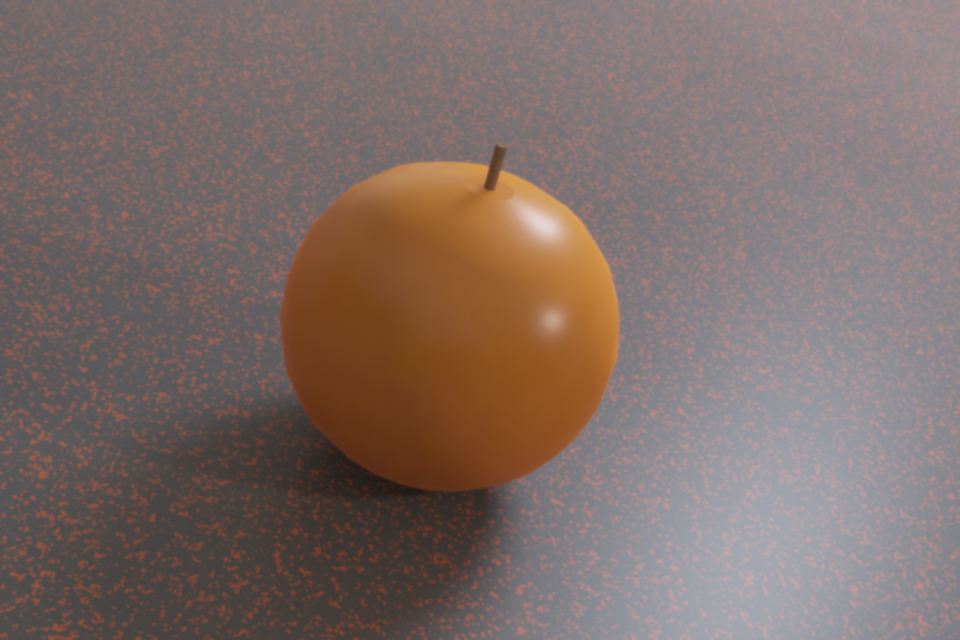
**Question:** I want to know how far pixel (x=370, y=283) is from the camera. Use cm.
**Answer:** ~27.5 centimetres

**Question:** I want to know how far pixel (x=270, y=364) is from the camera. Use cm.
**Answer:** ~33.9 centimetres

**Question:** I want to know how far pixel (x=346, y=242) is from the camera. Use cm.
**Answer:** ~28.2 centimetres

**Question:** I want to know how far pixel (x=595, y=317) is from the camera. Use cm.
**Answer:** ~28.8 centimetres

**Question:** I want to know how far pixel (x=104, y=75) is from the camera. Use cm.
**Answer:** ~45.8 centimetres

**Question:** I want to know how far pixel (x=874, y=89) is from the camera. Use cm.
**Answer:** ~66.8 centimetres

